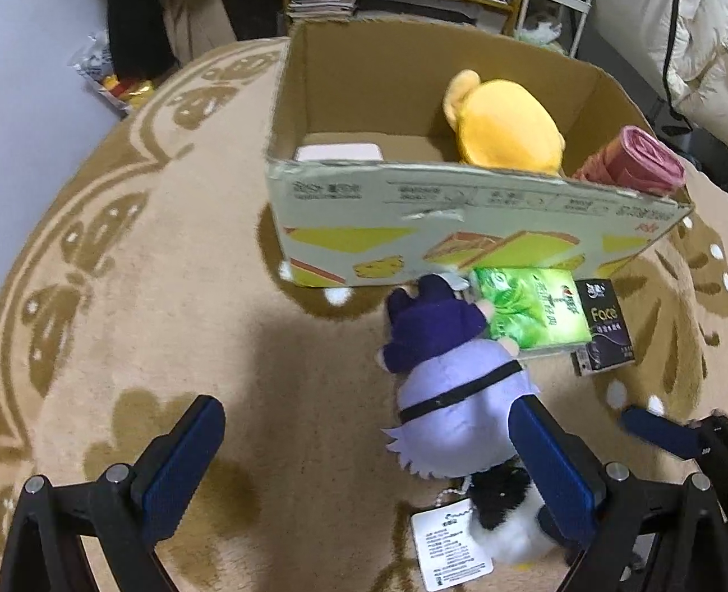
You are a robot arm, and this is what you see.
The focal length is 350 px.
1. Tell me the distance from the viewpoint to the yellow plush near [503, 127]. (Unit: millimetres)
I'd estimate 203 mm.
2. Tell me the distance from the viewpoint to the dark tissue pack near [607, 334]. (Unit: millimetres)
I'd estimate 188 mm.
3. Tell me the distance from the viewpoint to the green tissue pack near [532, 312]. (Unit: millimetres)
I'd estimate 181 mm.
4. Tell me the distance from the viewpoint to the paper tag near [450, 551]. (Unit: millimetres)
I'd estimate 148 mm.
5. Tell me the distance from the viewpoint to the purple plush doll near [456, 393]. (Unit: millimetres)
I'd estimate 146 mm.
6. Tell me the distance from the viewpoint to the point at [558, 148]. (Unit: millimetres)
I'd estimate 207 mm.
